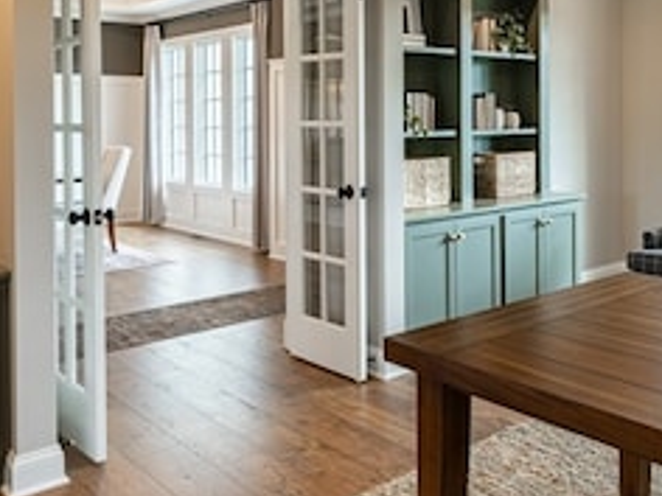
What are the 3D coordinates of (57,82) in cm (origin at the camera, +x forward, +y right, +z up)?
(315, -102, 67)

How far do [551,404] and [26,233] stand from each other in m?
2.09

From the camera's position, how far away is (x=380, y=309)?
3898mm

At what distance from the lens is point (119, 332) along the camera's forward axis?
16.8 ft

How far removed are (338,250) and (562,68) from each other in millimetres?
2338

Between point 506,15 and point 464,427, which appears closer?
point 464,427

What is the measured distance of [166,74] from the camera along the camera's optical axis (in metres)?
9.28

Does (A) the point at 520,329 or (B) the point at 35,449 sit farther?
(B) the point at 35,449

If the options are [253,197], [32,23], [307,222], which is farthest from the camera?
[253,197]

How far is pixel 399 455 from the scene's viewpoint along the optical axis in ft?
10.0

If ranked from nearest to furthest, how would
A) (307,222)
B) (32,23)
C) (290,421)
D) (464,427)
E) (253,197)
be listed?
(464,427) → (32,23) → (290,421) → (307,222) → (253,197)

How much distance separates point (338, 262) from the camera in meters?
3.93

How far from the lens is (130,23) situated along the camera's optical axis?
952cm

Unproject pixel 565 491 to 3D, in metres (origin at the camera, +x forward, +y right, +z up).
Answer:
(2.62, 0.83, -0.84)

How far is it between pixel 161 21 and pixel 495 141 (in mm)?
5722

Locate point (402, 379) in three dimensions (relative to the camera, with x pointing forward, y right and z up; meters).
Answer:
(3.88, 0.40, -0.64)

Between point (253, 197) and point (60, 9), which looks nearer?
point (60, 9)

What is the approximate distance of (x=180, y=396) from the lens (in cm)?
392

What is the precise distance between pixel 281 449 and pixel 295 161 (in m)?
1.57

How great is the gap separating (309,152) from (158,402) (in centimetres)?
138

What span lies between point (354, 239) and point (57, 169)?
52.1 inches

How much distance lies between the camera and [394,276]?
3.86 meters

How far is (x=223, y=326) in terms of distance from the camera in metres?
5.09
